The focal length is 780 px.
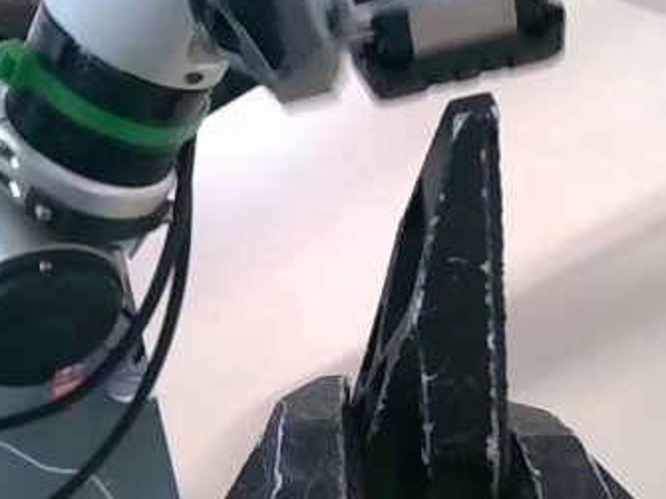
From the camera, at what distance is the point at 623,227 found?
14.78 inches

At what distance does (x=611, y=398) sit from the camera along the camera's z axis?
0.302 m

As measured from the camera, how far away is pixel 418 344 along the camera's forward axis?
0.228 feet

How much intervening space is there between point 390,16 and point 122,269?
7.37 inches

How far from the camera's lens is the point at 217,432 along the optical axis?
38.9cm

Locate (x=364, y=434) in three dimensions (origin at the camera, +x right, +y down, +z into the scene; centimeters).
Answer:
(0.3, 1.8, 7.6)

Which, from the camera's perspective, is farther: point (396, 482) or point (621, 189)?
point (621, 189)

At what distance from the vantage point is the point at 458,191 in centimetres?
7.5

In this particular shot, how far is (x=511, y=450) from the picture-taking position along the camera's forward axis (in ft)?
0.239

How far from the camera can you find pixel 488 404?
68mm

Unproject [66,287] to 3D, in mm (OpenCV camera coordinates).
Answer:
(-91, 14, 270)

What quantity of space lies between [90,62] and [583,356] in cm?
22.1

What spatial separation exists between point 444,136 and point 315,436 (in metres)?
0.033

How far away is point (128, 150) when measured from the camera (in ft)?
0.829

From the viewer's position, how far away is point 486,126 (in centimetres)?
7.8

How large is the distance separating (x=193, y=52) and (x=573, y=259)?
0.713ft

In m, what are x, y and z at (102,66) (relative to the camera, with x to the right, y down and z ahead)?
(-0.066, -0.052, 0.234)

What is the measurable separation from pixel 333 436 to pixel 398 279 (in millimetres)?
20

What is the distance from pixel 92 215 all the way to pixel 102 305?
3.6 cm
